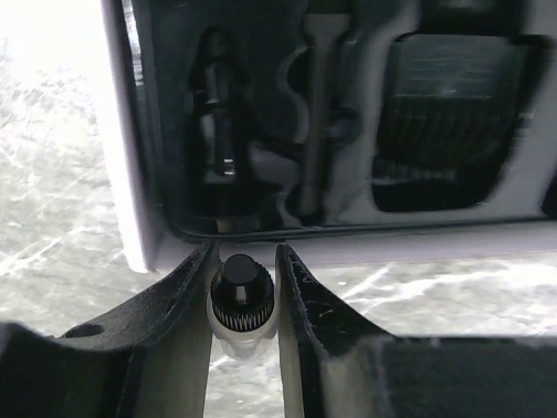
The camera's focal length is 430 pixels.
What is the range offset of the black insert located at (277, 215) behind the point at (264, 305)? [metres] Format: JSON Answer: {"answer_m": 0.038}
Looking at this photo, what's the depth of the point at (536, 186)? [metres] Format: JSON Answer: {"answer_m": 0.159}
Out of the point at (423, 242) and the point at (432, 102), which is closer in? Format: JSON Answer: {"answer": "point at (432, 102)"}
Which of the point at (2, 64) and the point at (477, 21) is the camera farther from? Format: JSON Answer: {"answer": "point at (2, 64)"}
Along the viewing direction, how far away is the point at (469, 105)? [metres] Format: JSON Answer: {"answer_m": 0.141}
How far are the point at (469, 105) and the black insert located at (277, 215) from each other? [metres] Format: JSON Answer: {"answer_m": 0.074}
